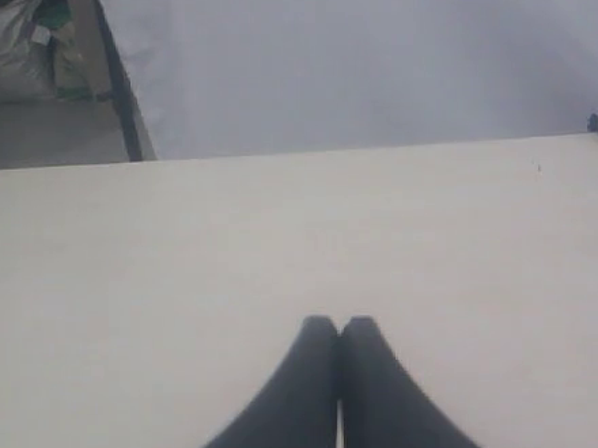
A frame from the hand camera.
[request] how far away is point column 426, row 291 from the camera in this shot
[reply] 0.456 metres.
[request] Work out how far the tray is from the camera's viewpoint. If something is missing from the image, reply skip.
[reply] skip
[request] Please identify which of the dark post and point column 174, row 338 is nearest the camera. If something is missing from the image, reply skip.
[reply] Point column 174, row 338.
